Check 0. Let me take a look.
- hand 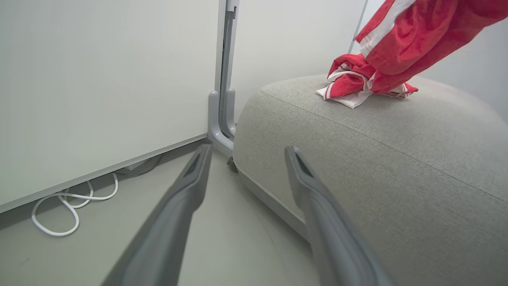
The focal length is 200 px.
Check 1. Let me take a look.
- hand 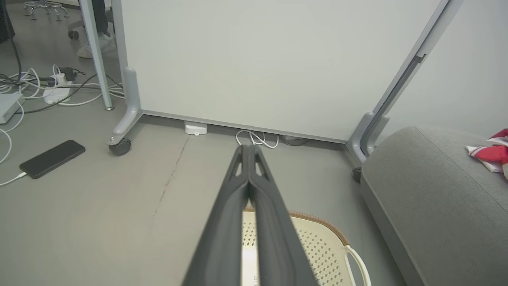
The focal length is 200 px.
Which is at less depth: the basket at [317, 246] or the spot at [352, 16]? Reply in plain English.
The nearer to the camera, of the basket at [317, 246] and the spot at [352, 16], is the basket at [317, 246].
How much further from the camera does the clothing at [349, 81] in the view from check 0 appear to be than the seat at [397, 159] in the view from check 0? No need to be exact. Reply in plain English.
From the viewpoint, the clothing at [349, 81] in the view from check 0 is farther than the seat at [397, 159] in the view from check 0 by approximately 0.09 metres.
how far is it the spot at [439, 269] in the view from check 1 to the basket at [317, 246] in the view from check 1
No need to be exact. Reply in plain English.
The spot at [439, 269] in the view from check 1 and the basket at [317, 246] in the view from check 1 are 0.25 metres apart.
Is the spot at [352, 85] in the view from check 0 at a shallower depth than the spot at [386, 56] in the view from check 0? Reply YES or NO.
NO
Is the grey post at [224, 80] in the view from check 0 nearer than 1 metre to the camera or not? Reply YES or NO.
YES
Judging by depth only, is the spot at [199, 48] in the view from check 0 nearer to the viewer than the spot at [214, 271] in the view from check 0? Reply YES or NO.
NO
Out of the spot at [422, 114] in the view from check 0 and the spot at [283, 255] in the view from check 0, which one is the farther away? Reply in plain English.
Of the pair the spot at [422, 114] in the view from check 0 and the spot at [283, 255] in the view from check 0, the one farther out is the spot at [283, 255] in the view from check 0.
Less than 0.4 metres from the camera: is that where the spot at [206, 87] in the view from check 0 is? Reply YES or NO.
NO
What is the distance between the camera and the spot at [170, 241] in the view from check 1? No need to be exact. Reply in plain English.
As far as I can tell, the spot at [170, 241] in the view from check 1 is 0.48 metres from the camera.
